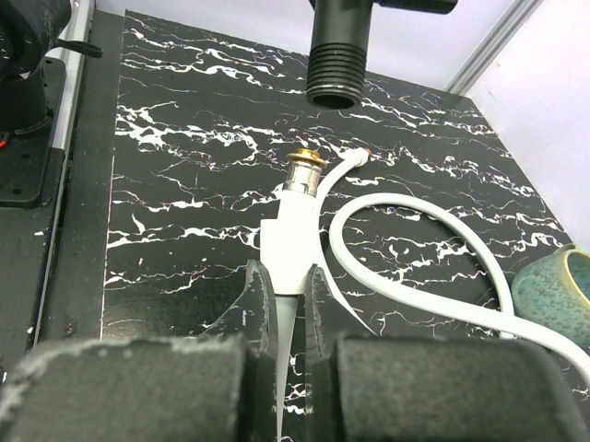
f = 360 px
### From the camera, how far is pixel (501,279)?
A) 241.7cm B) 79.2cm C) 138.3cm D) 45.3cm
D

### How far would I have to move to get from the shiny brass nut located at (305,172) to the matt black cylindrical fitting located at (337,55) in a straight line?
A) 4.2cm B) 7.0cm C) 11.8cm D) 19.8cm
A

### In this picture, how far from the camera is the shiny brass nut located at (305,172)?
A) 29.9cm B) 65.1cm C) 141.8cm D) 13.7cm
D

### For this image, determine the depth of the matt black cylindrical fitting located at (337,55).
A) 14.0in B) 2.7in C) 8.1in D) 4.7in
D

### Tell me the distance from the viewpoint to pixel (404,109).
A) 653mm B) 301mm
A

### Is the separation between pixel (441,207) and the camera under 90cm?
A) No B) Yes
B

